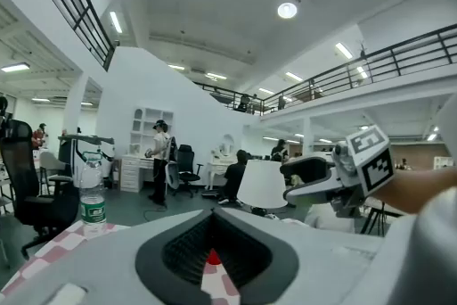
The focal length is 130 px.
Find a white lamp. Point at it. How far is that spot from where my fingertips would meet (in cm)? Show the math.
Where the fingertips would meet: at (221, 203), depth ≈ 11.0 cm
White lamp: at (263, 186), depth ≈ 47.5 cm
Forward = object depth - fingertip depth = 47.5 - 11.0 = 36.5 cm
Right of the fingertips ≈ 18.6 cm
Down from the fingertips ≈ 11.7 cm
Straight-line distance = √(forward² + right² + down²) = √(36.5² + 18.6² + 11.7²) = 42.6 cm
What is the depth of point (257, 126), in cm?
589.7
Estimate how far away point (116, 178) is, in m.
2.428
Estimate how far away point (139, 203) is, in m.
2.100
